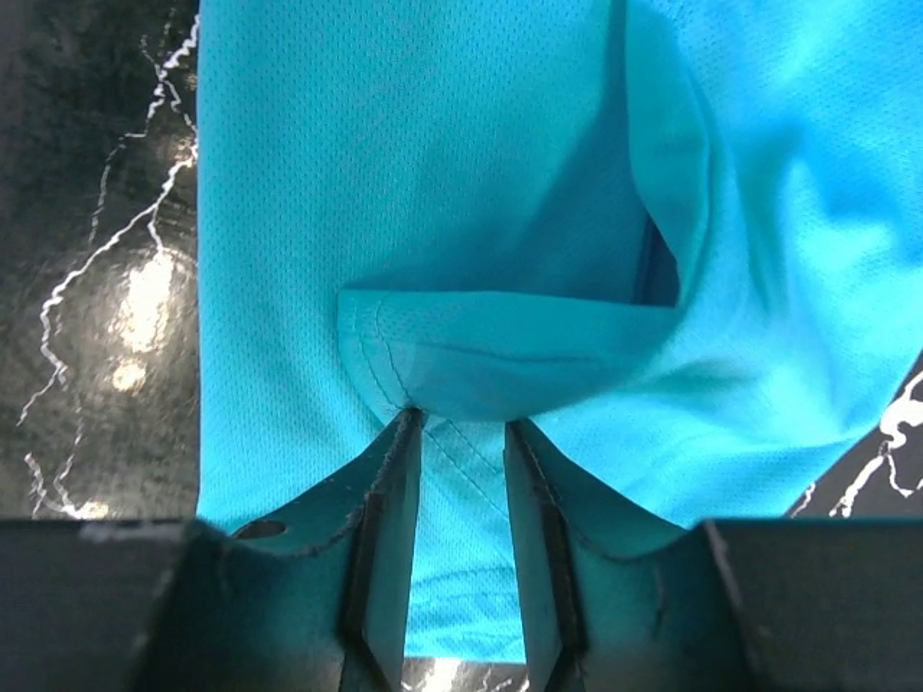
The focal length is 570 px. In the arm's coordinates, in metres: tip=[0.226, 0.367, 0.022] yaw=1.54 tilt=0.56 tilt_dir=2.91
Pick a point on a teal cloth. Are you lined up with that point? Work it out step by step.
Teal cloth: at (434, 176)
Where the gripper would land: (460, 425)
Gap right in the image: about -0.005 m
Gap up in the image: about 0.063 m
Image right, in the arm's axes = (cos(yaw), sin(yaw)) = (cos(1.54), sin(1.54)) = (0.031, 1.000)
Image up, in the arm's axes = (-sin(yaw), cos(yaw)) = (-1.000, 0.031)
Move = gap right * image right + gap up * image up = -0.005 * (0.031, 1.000) + 0.063 * (-1.000, 0.031) = (-0.063, -0.003) m
Goal = tip + move = (0.226, 0.367) + (-0.063, -0.003) = (0.163, 0.364) m
Length of the move = sqrt((-0.063)^2 + (-0.003)^2) = 0.063 m
Lined up (within 0.02 m)? 0.063 >= 0.02, so no
